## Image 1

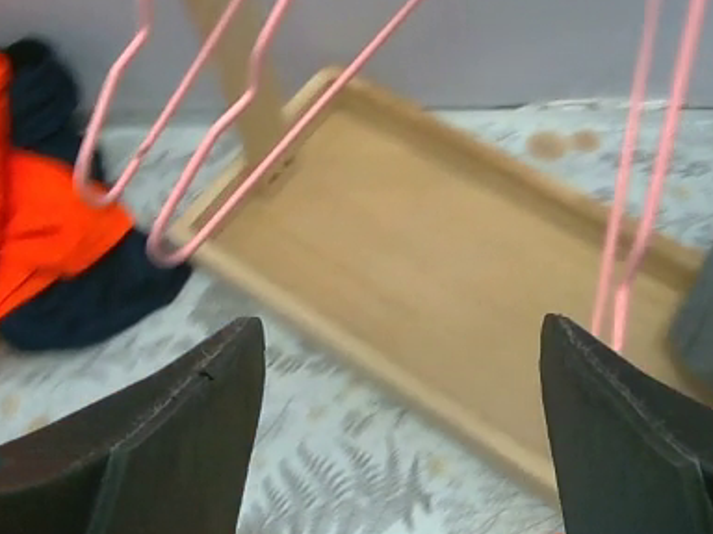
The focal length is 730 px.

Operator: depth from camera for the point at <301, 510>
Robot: 58.4 centimeters
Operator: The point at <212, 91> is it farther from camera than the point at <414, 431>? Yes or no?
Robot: yes
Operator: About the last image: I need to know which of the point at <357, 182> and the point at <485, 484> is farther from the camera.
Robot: the point at <357, 182>
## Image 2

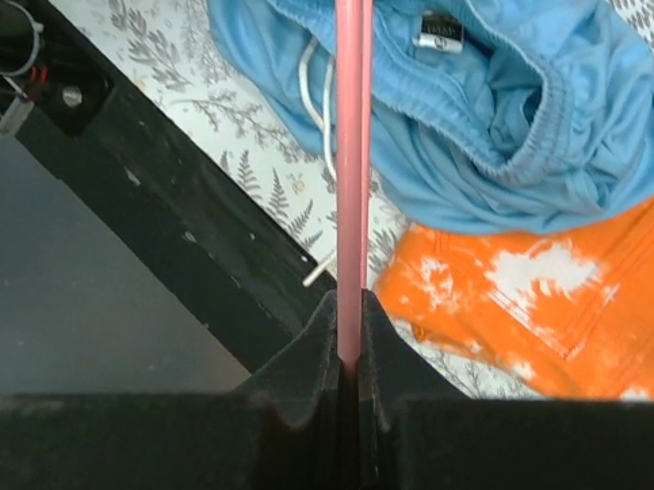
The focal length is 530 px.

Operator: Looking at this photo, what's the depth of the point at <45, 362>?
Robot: 56.2 centimeters
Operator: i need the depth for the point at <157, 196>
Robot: 49.5 centimeters
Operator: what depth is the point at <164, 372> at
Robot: 52.2 centimeters
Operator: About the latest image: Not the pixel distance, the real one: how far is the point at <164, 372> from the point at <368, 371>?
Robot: 47.4 centimeters
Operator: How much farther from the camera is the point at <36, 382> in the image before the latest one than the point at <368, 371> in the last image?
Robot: 56.8 centimeters
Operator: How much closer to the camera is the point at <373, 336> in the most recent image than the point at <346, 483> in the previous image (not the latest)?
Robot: 48.4 centimeters
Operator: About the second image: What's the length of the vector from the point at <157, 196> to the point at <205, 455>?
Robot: 48.9 centimeters
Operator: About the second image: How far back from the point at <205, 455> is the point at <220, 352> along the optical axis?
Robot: 46.8 centimeters
